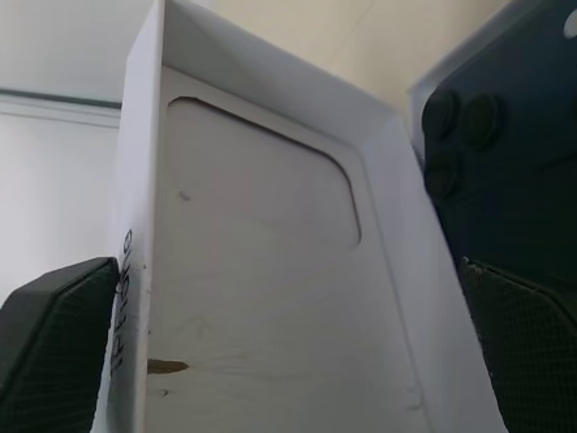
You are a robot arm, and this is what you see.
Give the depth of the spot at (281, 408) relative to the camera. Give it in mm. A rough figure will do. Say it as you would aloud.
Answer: one hundred ten millimetres
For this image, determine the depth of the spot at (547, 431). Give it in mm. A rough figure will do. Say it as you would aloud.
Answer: seventy-four millimetres
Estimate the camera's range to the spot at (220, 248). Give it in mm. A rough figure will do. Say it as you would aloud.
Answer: one hundred twenty-five millimetres
